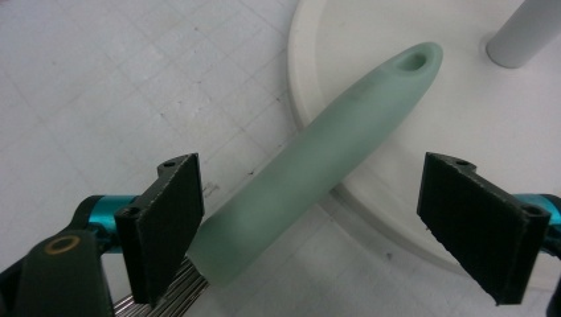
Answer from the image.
Range to the spot at column 246, row 193? Give it in cm. -> approximately 10.4 cm
Estimate depth: the spot at column 498, row 78. Give it in cm. -> approximately 12.4 cm
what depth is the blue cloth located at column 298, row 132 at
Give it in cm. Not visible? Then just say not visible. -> not visible
The spot at column 172, row 206 and the handle located at column 318, row 159: distance? Give it in cm. Not visible? Then just say not visible. -> approximately 5.2 cm
